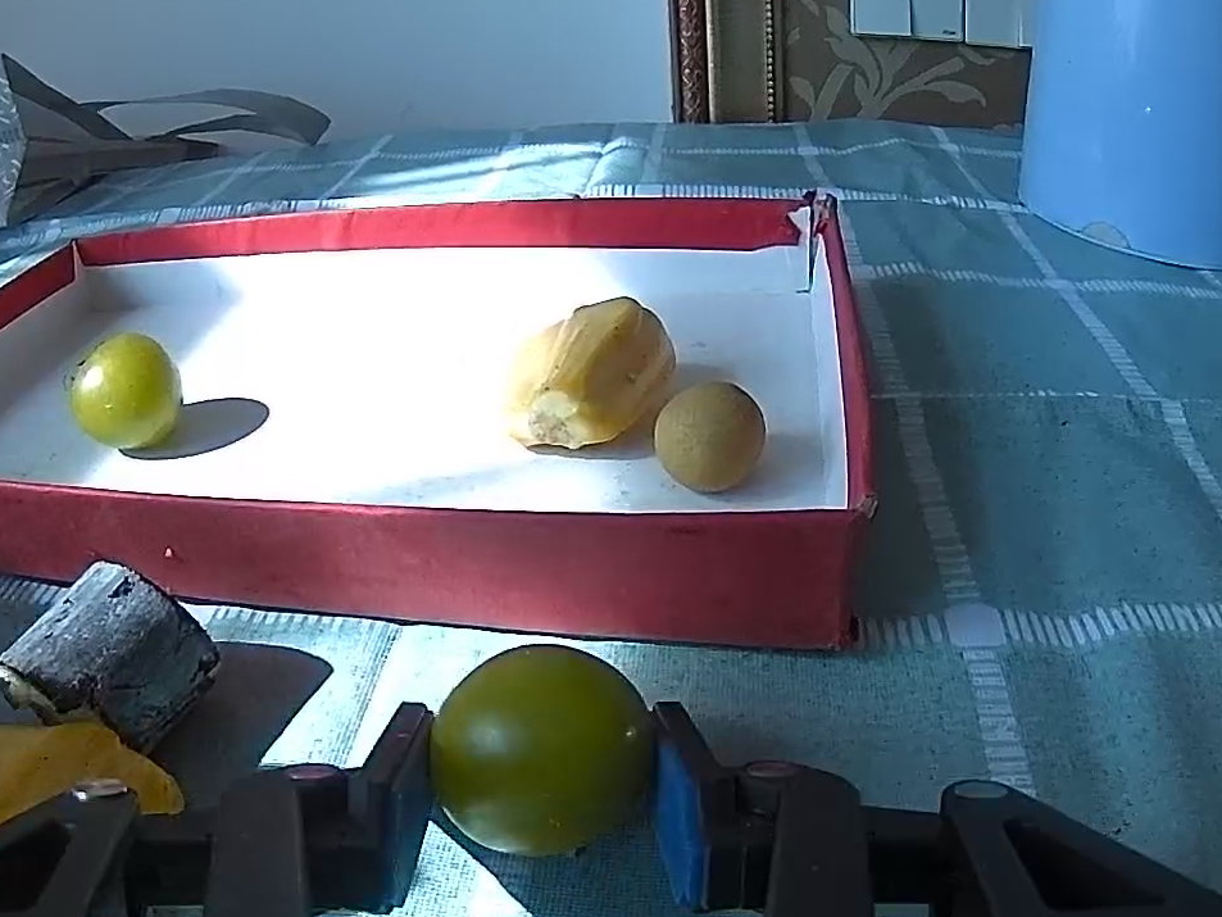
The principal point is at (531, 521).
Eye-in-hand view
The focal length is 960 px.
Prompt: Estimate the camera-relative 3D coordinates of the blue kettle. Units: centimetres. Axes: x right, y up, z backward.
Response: [28.9, 16.9, -34.5]

